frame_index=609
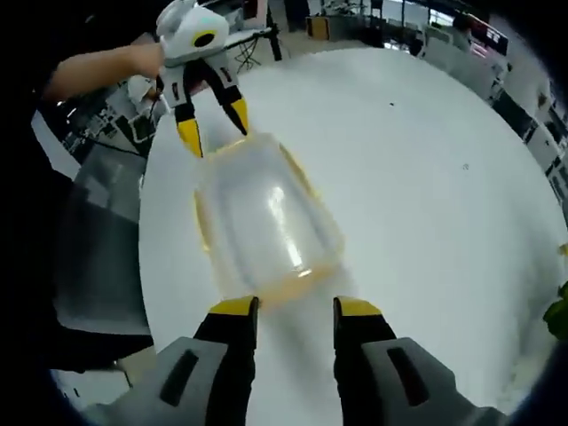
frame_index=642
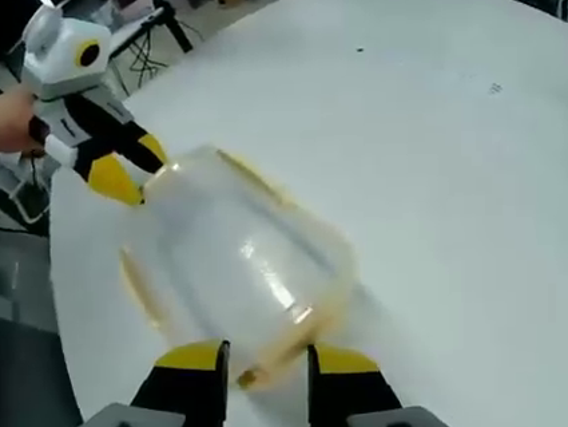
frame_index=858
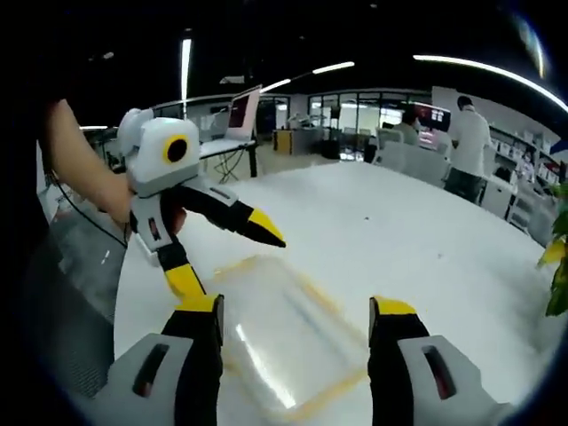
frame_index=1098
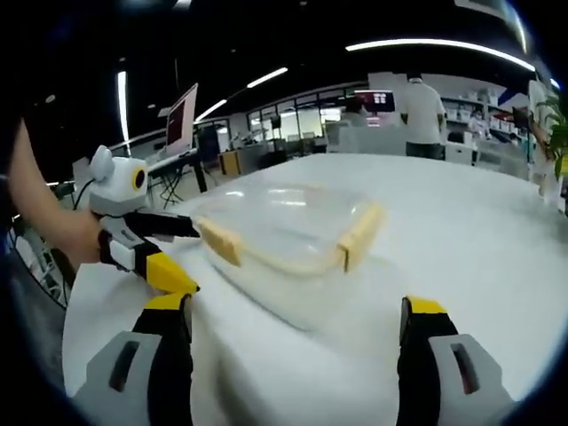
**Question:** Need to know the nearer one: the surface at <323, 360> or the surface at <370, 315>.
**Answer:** The surface at <323, 360>.

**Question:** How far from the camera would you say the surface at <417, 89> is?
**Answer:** About 54.7 inches.

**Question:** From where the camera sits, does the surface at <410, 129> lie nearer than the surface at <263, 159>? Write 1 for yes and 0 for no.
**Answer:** 1

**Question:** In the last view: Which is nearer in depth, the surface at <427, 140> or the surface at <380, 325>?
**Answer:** The surface at <380, 325>.

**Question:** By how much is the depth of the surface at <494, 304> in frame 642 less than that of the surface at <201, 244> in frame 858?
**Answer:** 8.5 inches.

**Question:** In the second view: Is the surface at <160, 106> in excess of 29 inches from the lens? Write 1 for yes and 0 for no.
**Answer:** 0

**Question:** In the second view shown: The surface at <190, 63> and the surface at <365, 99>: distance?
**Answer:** About 19.1 inches.

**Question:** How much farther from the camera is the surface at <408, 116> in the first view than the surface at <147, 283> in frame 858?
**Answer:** 1.6 inches.

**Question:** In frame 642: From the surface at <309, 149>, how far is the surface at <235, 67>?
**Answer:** About 11.8 inches.

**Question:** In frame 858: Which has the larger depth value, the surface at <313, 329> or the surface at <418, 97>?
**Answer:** The surface at <418, 97>.

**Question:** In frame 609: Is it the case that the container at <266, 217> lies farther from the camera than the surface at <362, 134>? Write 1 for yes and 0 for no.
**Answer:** 0

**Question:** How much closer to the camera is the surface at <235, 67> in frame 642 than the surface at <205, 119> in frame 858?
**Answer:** 169.3 inches.

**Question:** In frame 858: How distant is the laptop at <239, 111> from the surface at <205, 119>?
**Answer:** About 206.5 inches.

